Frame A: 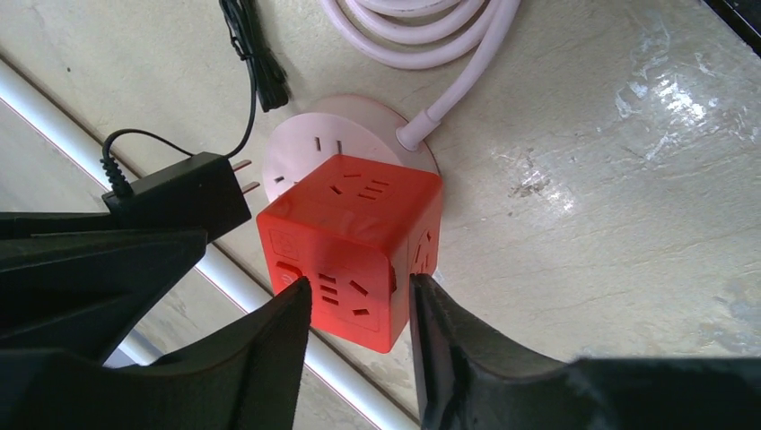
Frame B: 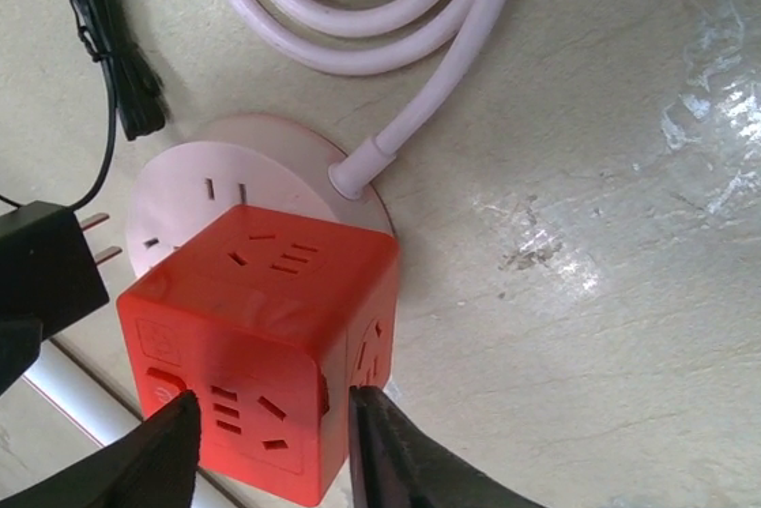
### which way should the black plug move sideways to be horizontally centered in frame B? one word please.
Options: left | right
right

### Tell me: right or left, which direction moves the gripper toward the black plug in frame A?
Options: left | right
left

